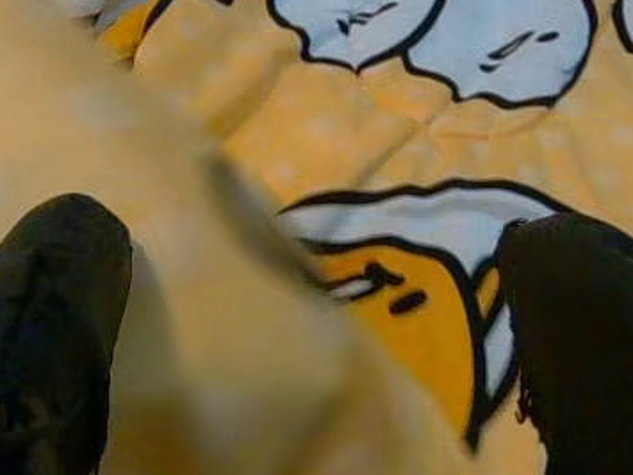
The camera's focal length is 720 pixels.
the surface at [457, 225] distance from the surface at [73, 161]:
17.1 cm
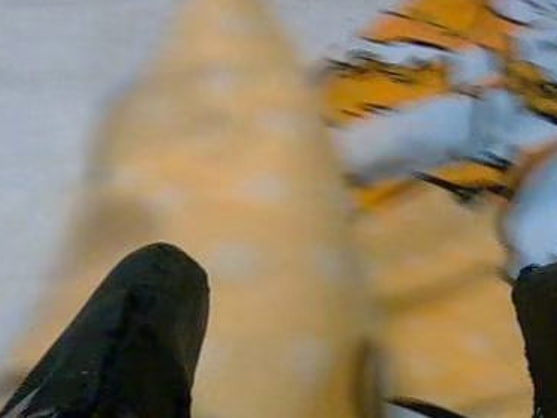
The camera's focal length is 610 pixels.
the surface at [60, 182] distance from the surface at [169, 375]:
36.9 cm
